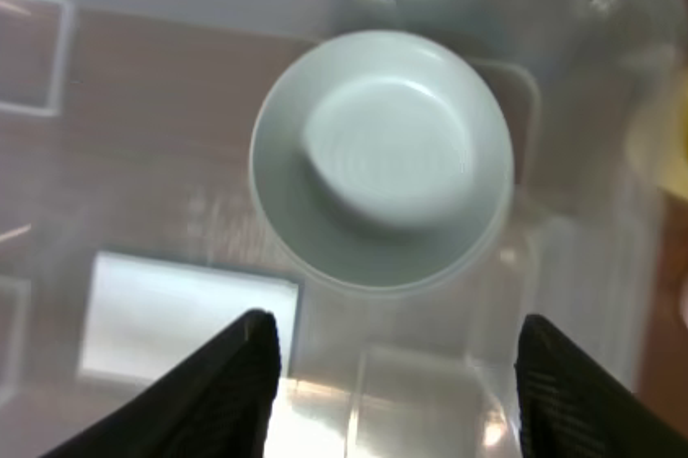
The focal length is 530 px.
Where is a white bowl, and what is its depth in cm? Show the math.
Position in the image: (383, 142)
Opposite edges: (381, 31), (381, 287)
Size in pixels = 287 − 31 = 256 px
Physical size ≈ 12.6 cm
Distance = focal length × physical size ÷ size in pixels = 530 × 12.6 ÷ 256 = 26.1 cm
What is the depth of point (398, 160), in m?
0.288
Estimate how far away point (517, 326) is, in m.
0.299
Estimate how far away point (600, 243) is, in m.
0.192
